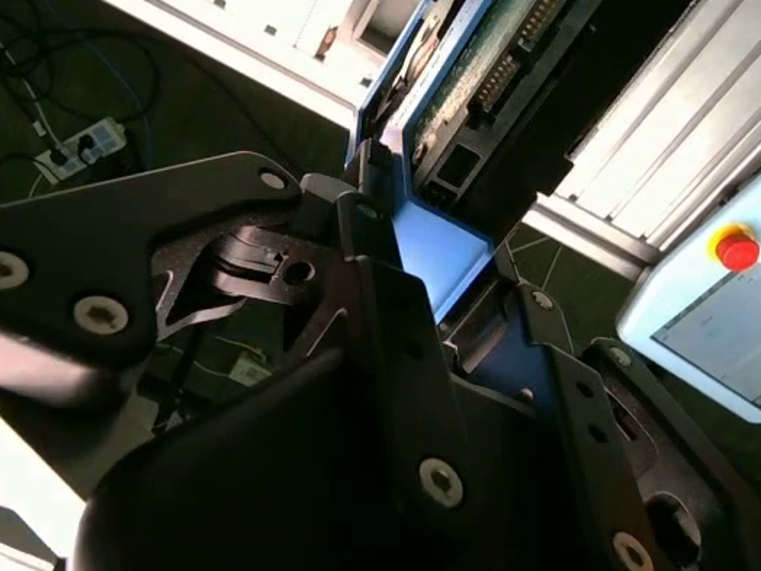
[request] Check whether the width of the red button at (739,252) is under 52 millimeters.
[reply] yes
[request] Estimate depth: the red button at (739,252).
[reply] about 44.4 centimeters
